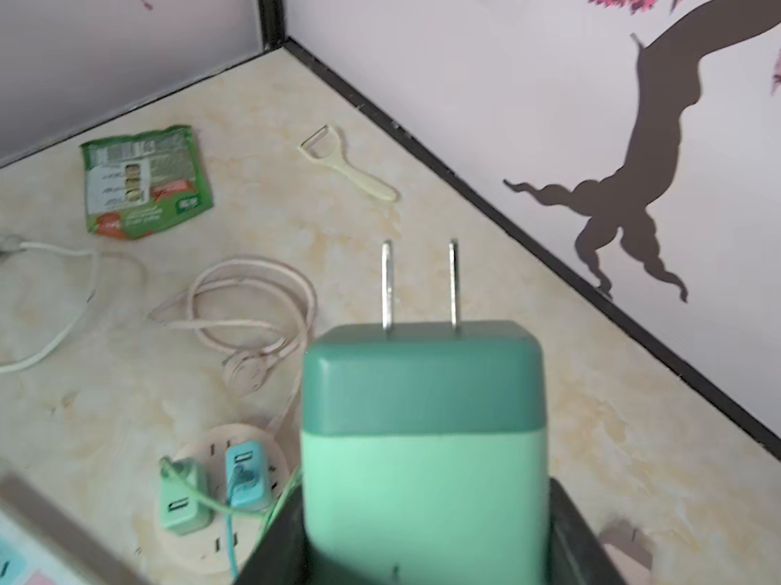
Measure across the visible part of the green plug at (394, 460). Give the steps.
Real size ≈ 4.0 cm
Opposite edges: (302, 462), (547, 459)
Size in pixels = √((547 − 302)² + (462 − 459)²) = 245 px
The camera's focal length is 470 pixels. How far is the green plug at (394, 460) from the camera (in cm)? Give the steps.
Distance = focal length × real size / size in pixels = 470 × 4.0 / 245 = 7.7 cm
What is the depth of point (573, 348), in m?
0.534
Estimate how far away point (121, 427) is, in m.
0.417
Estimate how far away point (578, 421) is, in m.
0.487
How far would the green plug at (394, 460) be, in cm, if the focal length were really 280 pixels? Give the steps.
Distance = focal length × real size / size in pixels = 280 × 4.0 / 245 = 4.6 cm
